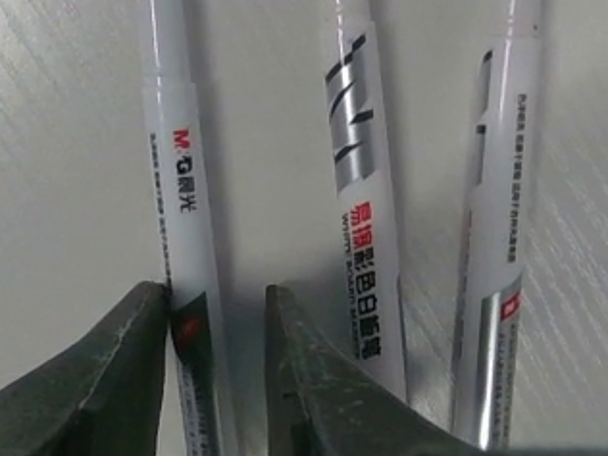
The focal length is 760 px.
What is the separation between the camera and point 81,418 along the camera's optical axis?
8.1cm

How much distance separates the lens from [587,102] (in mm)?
141

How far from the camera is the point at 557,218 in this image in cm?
14.6

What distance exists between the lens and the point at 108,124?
0.466 ft

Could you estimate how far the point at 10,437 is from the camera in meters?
0.074

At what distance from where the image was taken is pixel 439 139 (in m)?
0.142

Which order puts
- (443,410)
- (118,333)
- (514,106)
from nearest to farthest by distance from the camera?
(118,333), (514,106), (443,410)

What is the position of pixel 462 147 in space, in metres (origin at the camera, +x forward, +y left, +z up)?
(0.143, -0.029, 0.015)

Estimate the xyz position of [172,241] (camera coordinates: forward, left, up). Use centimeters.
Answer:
(14.6, 2.6, -0.3)

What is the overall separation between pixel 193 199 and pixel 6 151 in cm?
3.8

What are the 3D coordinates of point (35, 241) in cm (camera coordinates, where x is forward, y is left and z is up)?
(14.8, 5.4, -0.3)

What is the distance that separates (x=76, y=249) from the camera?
0.148 meters

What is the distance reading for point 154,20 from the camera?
13.7 centimetres

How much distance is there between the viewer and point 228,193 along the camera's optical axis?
0.143 m

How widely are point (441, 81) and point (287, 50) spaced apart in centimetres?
2.9

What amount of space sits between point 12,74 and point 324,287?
2.88 inches

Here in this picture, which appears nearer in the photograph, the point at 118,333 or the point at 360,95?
the point at 118,333

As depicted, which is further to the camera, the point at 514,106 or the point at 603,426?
the point at 603,426

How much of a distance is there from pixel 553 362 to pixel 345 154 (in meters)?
0.060

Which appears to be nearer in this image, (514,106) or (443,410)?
(514,106)

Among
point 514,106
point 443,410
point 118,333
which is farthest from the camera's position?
point 443,410

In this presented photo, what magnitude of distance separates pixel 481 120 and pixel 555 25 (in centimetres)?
2.1
